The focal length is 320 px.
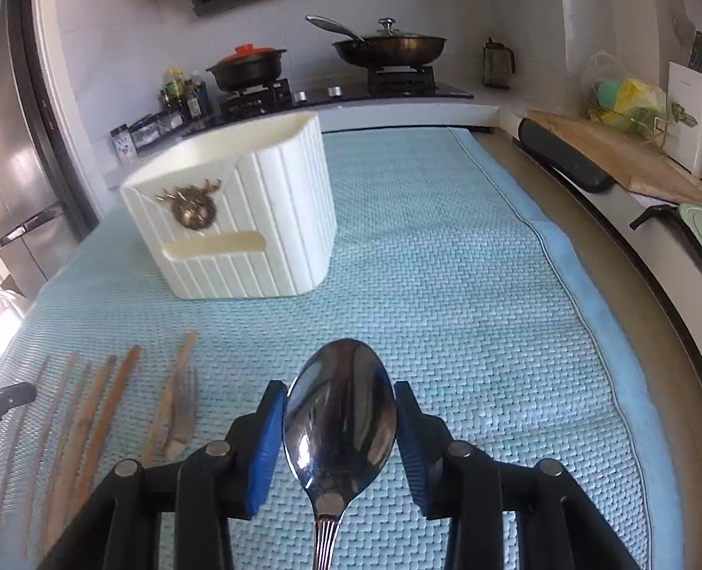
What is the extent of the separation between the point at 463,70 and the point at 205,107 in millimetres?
991

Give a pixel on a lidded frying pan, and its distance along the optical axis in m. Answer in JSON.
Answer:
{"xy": [388, 47], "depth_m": 0.624}

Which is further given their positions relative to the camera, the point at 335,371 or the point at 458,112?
the point at 458,112

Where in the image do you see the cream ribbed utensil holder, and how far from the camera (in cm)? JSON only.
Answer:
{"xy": [245, 221], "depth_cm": 20.9}

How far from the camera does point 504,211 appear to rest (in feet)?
1.085

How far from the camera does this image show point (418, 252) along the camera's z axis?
0.280 m

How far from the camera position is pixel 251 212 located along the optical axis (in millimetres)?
205

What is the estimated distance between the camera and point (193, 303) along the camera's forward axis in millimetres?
270

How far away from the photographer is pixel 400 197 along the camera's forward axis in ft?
1.228

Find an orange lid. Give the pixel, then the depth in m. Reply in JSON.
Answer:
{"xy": [246, 51], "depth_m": 0.702}

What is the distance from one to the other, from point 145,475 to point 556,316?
268 mm

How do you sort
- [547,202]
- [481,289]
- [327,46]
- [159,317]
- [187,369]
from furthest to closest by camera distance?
[327,46] > [547,202] > [159,317] > [481,289] > [187,369]

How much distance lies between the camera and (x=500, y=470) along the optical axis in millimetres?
66

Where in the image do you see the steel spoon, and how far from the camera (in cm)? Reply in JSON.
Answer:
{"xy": [340, 427], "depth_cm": 8.9}

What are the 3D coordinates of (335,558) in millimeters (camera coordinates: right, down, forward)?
(-6, 135, 113)

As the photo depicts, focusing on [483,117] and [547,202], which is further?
[483,117]

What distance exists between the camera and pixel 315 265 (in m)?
0.251

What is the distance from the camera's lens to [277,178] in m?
0.191

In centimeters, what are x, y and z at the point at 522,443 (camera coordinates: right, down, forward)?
(10.1, 8.9, 14.6)

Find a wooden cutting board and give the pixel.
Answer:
[615, 154]

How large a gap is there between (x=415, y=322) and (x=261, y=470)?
173 millimetres

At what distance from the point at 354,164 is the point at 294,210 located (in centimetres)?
29.9
